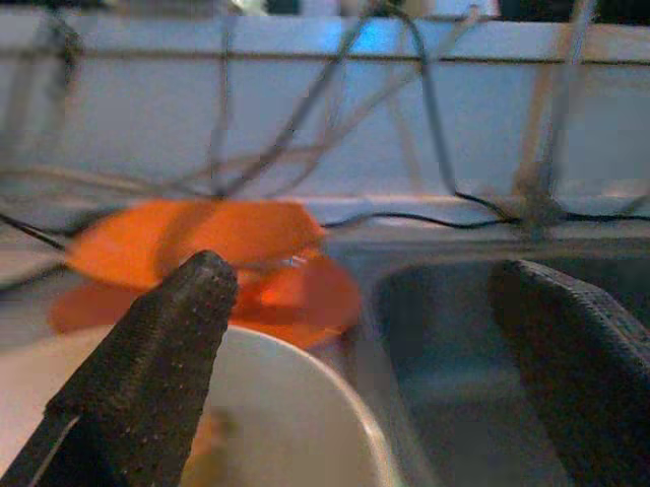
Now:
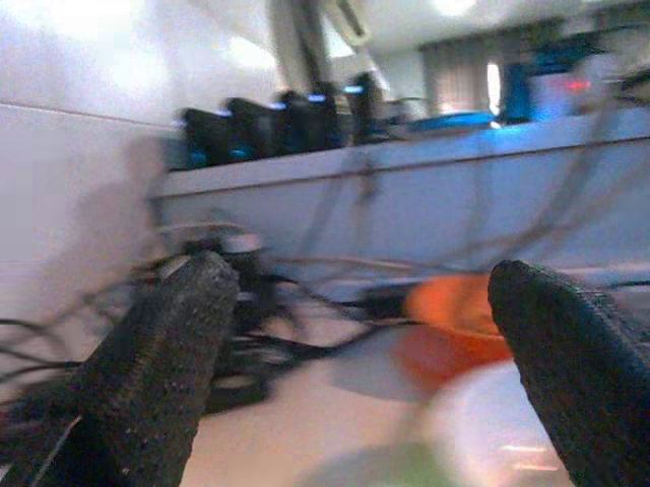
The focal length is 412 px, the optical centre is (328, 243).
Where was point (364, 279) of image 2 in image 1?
[80, 199]
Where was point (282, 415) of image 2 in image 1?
out of view
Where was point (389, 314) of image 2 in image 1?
hidden
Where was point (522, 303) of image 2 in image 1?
on the gripper
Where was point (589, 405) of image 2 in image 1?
on the gripper
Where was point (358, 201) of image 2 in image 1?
[59, 92]
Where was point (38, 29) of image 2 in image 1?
out of view
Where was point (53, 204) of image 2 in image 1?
out of view
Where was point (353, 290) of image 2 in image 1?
[64, 213]
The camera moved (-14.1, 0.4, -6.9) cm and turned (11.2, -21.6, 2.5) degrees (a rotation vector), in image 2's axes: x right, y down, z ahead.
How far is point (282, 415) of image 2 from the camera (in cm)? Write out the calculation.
In image 1: out of view, so can't triangulate
Depth by eye ≈ 35.8 cm
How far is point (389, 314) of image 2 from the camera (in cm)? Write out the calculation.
In image 1: hidden, so can't triangulate
Depth by eye ≈ 52.2 cm
